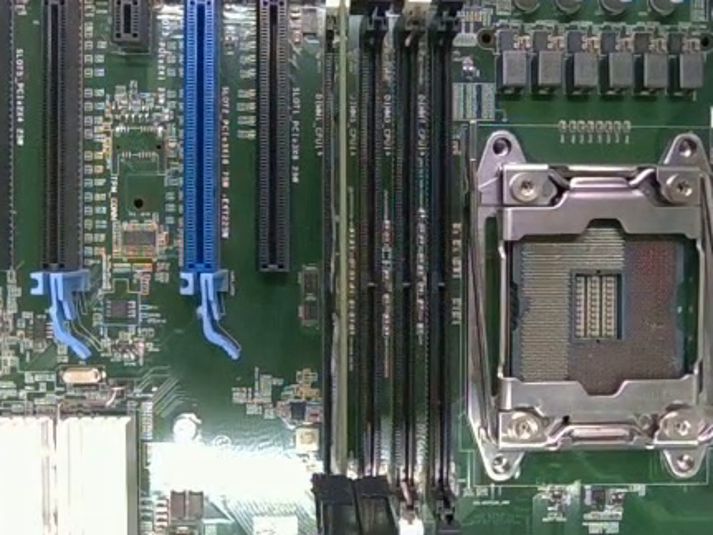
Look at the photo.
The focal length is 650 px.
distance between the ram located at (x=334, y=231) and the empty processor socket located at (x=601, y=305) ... 82 mm
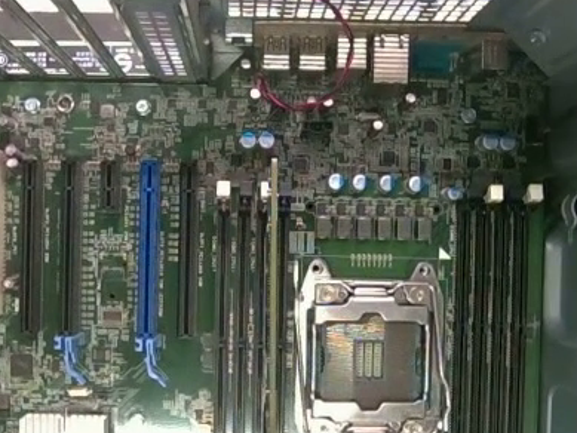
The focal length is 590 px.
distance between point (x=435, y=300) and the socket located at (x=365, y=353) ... 46 mm
